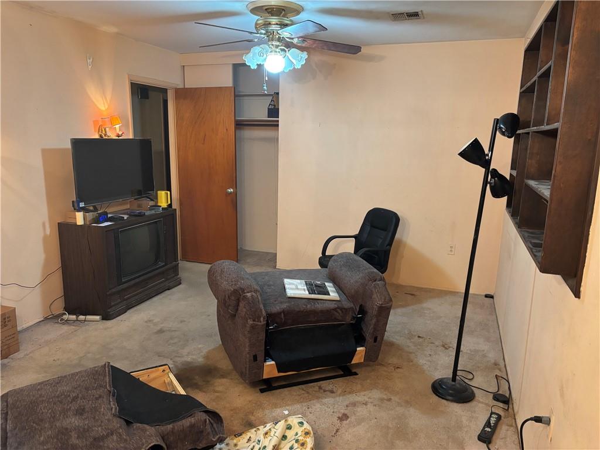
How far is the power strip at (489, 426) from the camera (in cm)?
238.8
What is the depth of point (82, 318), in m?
3.674
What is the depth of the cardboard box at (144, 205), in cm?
447.6
